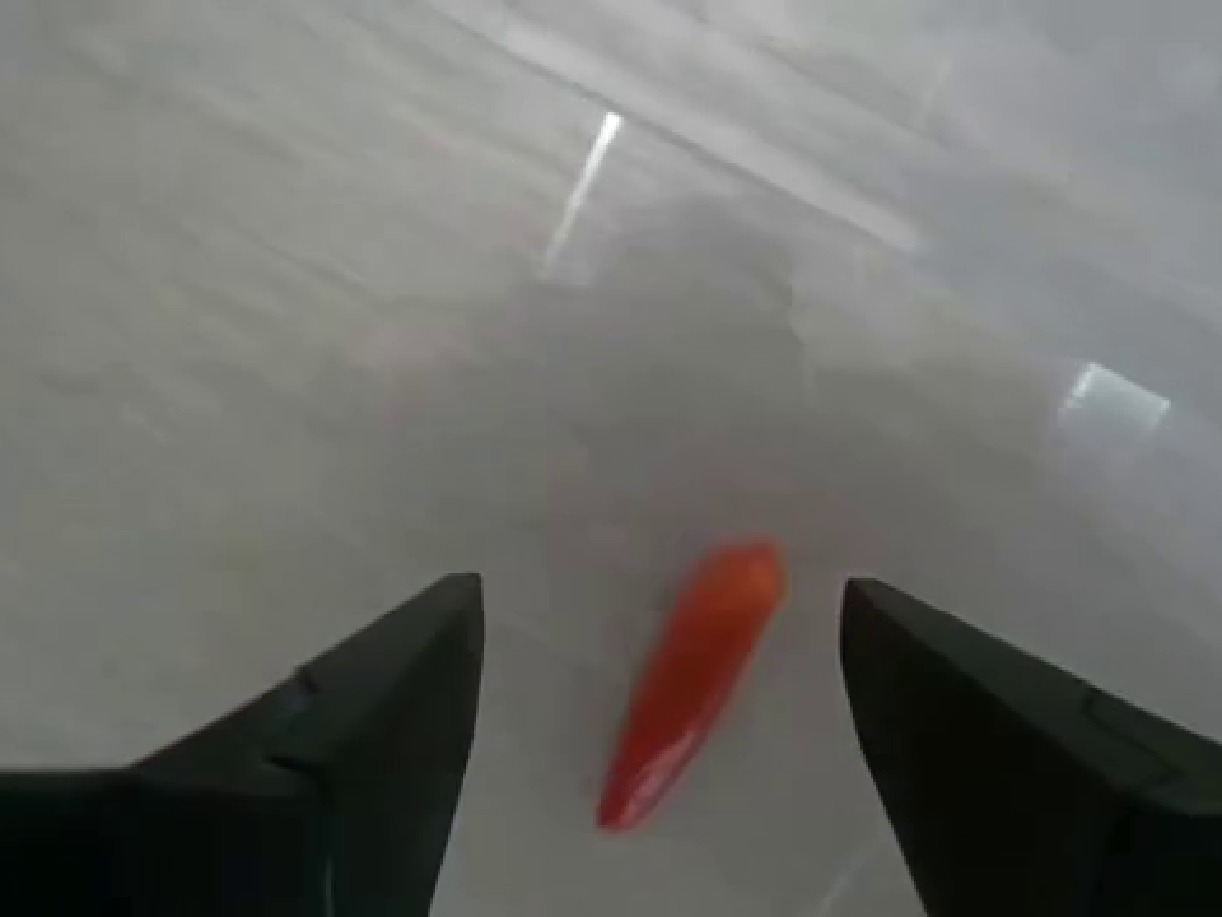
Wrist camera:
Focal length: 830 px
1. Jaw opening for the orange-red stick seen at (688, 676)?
1.4 cm
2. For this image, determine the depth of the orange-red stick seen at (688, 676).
13.3 cm
